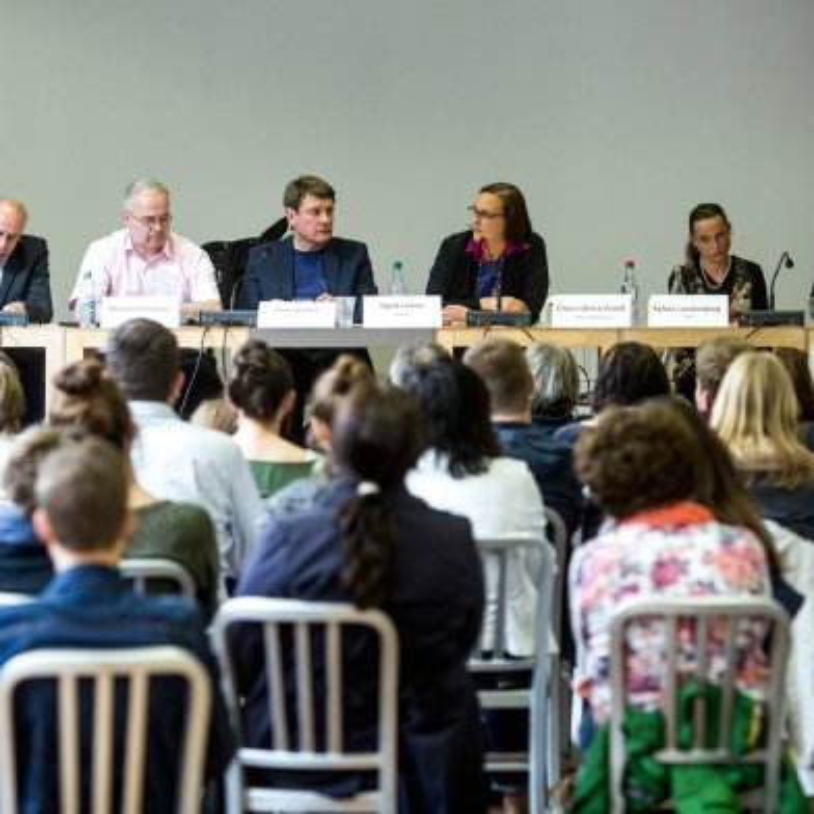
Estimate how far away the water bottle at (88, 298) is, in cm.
1176.5
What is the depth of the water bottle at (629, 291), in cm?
1240.1
